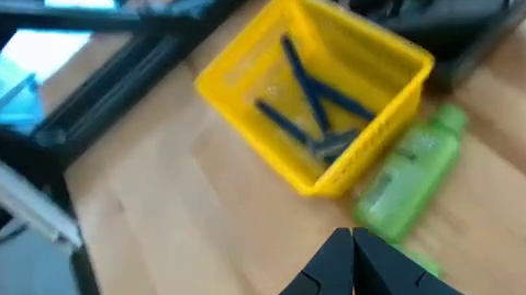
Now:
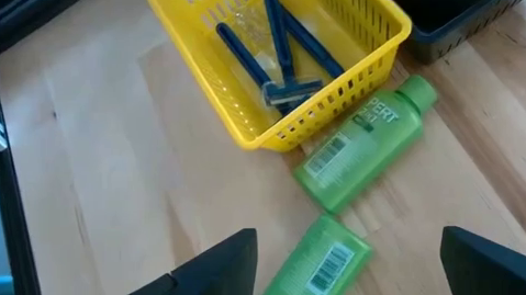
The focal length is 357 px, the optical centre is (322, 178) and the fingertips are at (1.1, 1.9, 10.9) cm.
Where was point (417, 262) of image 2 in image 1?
[490, 273]
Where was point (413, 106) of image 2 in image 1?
[449, 130]
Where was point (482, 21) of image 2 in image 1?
[490, 48]
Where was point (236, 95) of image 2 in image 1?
[286, 155]
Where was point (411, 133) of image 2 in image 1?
[451, 155]
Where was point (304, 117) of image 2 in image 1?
[352, 159]
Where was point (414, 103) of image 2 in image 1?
[449, 127]
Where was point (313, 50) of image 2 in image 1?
[343, 104]
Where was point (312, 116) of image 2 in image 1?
[358, 157]
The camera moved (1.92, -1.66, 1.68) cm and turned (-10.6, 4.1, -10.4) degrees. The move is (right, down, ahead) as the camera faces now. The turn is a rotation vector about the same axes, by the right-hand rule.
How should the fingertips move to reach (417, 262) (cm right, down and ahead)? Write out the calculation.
Match in image 1: (490, 273)
Lens distortion: small
With the camera's turn undone = (490, 273) rotated by (10.6, -4.1, 10.4) degrees = (442, 228)
Shift in y = 228 − 262 = -34 px
Pixels from centre = 228 − 178 = 50 px
Depth = (focal length × move down − pixels from centre × move ahead) ÷ shift = (357 × (-1.66) − 50 × 1.68) ÷ (-34) = (-592.62 − 84) ÷ (-34) = -676.62 ÷ (-34) = 19.9 cm
Right of the camera = (x − centre x) × depth ÷ focal length = (417 − 322) × 19.9 ÷ 357 = 5.3 cm
Down from the camera = (y − centre y) × depth ÷ focal length = (262 − 178) × 19.9 ÷ 357 = 4.7 cm
Offset = (right, down, depth) − fingertips = (5.3, 4.7, 19.9) − (1.1, 1.9, 10.9) = (4.2, 2.8, 9.0) cm
Between the fingers? no
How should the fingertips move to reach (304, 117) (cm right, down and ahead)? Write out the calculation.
Match in image 1: (352, 159)
Lens distortion: small
With the camera's turn undone = (352, 159) rotated by (10.6, -4.1, 10.4) degrees = (336, 95)
Shift in x = 336 − 304 = 32 px
Pixels from centre = 336 − 322 = 14 px
Depth = (focal length × move right − pixels from centre × move ahead) ÷ shift = (357 × 1.92 − 14 × 1.68) ÷ 32 = (685.44 − 23.52) ÷ 32 = 661.92 ÷ 32 = 20.7 cm
Right of the camera = (x − centre x) × depth ÷ focal length = (304 − 322) × 20.7 ÷ 357 = -1.0 cm
Down from the camera = (y − centre y) × depth ÷ focal length = (117 − 178) × 20.7 ÷ 357 = -3.5 cm
Offset = (right, down, depth) − fingertips = (-1.0, -3.5, 20.7) − (1.1, 1.9, 10.9) = (-2.1, -5.4, 9.8) cm
Between the fingers? no
